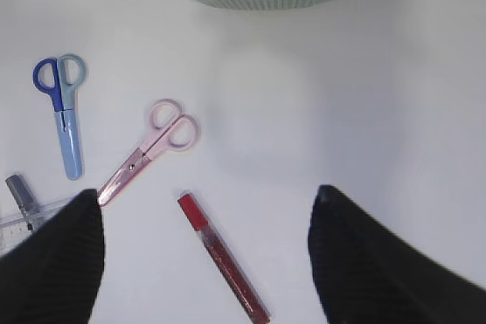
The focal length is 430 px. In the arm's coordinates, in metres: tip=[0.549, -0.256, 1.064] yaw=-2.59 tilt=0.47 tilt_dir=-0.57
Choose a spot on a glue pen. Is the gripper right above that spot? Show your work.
Glue pen: at (222, 258)
Spot straight below the gripper: (262, 133)
Error right in the image ~ -0.036 m
Error up in the image ~ -0.110 m
Image right, in the arm's axes = (cos(yaw), sin(yaw)) = (cos(-2.59), sin(-2.59)) = (-0.852, -0.524)
Image up, in the arm's axes = (-sin(yaw), cos(yaw)) = (0.524, -0.852)
Move = error right * image right + error up * image up = -0.036 * (-0.852, -0.524) + (-0.110) * (0.524, -0.852) = (-0.027, 0.113) m
Target = tip + move = (0.549, -0.256) + (-0.027, 0.113) = (0.522, -0.143) m
Length of the move = sqrt((-0.027)**2 + 0.113**2) = 0.116 m
Lined up (within 0.02 m)? 0.116 >= 0.02, so no
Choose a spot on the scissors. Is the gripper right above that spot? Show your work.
Scissors: at (61, 93)
Spot straight below the gripper: (262, 133)
Error right in the image ~ -0.197 m
Error up in the image ~ 0.040 m
Image right, in the arm's axes = (cos(yaw), sin(yaw)) = (cos(-2.59), sin(-2.59)) = (-0.852, -0.524)
Image up, in the arm's axes = (-sin(yaw), cos(yaw)) = (0.524, -0.852)
Move = error right * image right + error up * image up = -0.197 * (-0.852, -0.524) + 0.040 * (0.524, -0.852) = (0.189, 0.069) m
Target = tip + move = (0.549, -0.256) + (0.189, 0.069) = (0.738, -0.187) m
Length of the move = sqrt(0.189**2 + 0.069**2) = 0.201 m
Lined up (within 0.02 m)? 0.201 >= 0.02, so no
